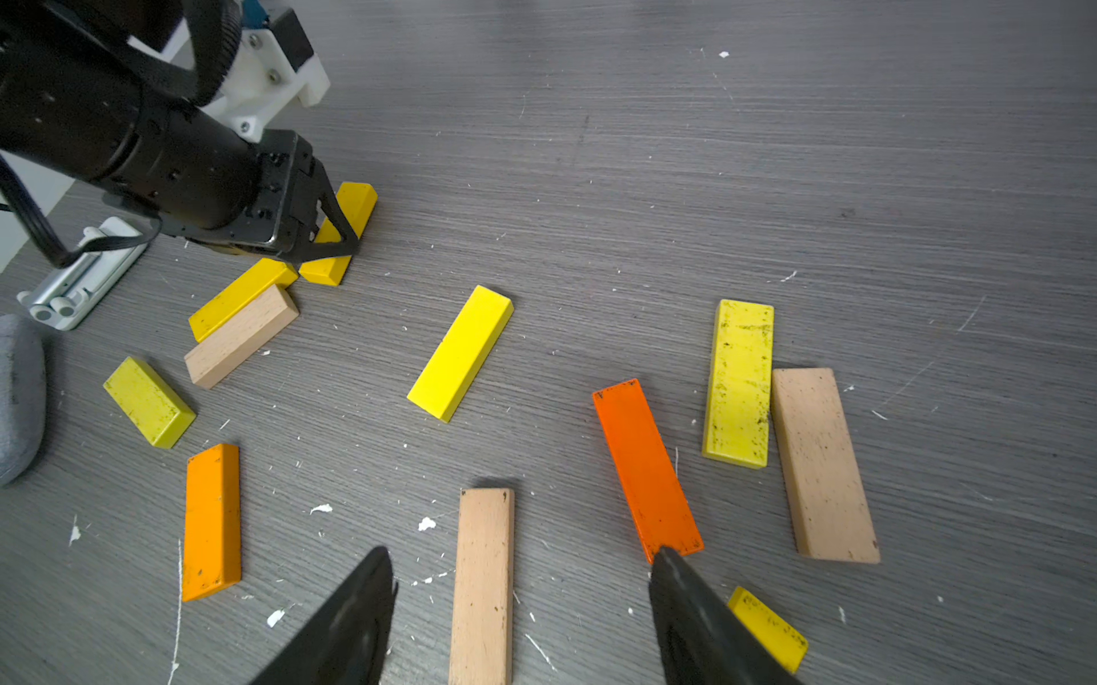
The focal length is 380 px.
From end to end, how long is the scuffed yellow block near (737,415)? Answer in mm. roughly 89 millimetres
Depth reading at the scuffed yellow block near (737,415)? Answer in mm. roughly 208 millimetres
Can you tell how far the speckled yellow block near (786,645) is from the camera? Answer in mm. roughly 170 millimetres
